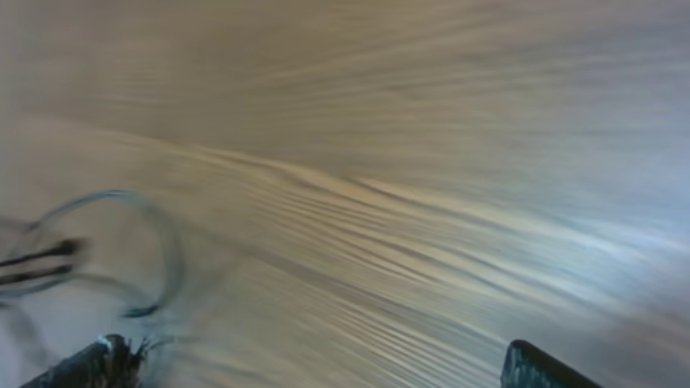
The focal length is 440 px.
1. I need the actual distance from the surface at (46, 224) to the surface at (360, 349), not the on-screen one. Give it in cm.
54.6 centimeters
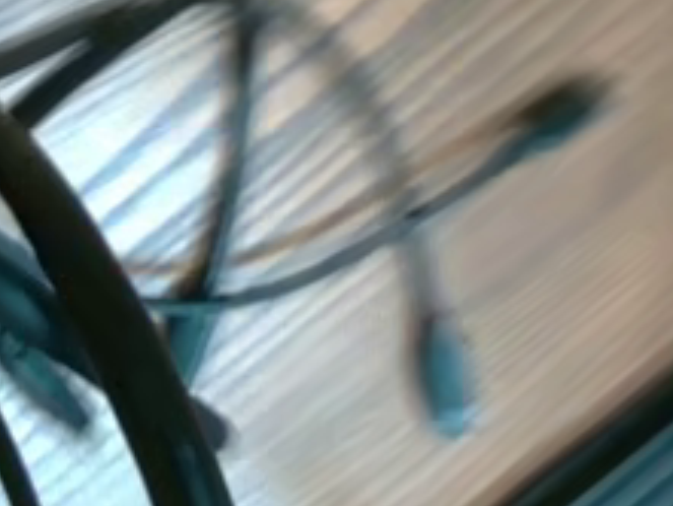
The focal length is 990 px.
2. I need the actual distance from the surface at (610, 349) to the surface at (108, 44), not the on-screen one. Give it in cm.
21.7 centimeters
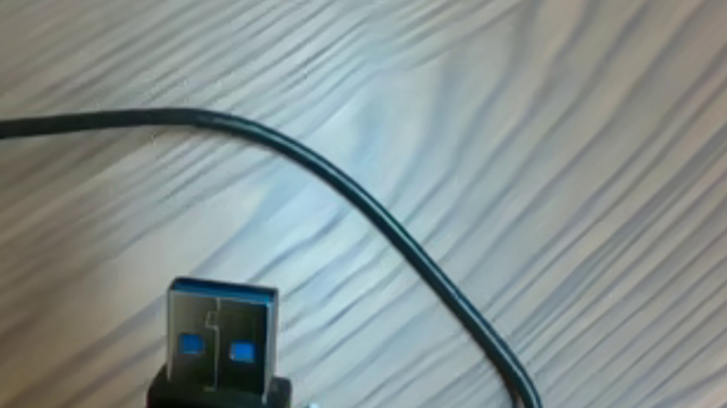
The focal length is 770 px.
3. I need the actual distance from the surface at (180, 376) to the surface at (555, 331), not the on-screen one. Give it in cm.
16.9 centimeters
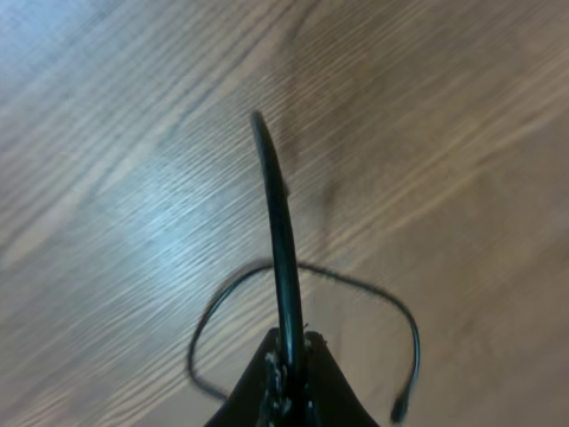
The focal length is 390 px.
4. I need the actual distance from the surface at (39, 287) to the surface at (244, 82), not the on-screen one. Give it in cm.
21.6 centimeters
